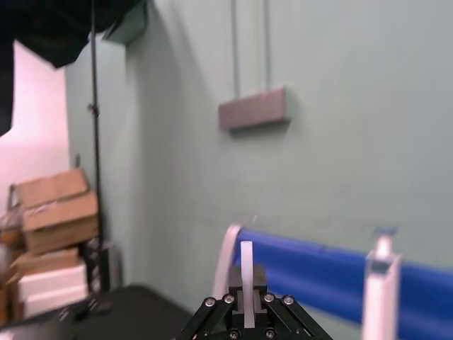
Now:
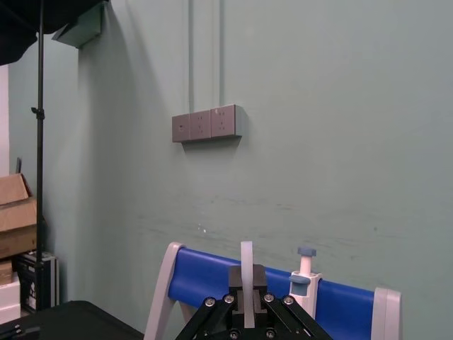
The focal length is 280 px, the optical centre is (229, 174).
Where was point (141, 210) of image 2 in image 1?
[190, 199]
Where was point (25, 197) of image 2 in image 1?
[85, 189]
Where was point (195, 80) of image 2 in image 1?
[240, 65]
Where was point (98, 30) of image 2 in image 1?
[142, 26]
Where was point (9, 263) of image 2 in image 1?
[75, 249]
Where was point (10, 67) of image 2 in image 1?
[66, 70]
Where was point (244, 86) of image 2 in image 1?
[292, 66]
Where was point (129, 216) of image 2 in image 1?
[180, 205]
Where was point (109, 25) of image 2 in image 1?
[152, 19]
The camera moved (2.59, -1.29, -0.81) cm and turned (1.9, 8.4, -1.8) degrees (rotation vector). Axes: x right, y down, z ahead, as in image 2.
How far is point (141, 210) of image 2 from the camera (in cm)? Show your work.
In image 1: (190, 199)
Lens distortion: small
Corrected for the turn = (190, 199) rotated by (-1.9, -8.4, 1.8) degrees = (146, 207)
Disparity in x = 146 - 141 = 5 px, too small to triangulate
Estimated depth ≈ 111.0 cm
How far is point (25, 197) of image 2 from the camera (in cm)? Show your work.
In image 1: (85, 189)
Lens distortion: small
Corrected for the turn = (85, 189) rotated by (-1.9, -8.4, 1.8) degrees = (27, 195)
Disparity in x = 27 - 25 = 2 px, too small to triangulate
Estimated depth ≈ 160.6 cm
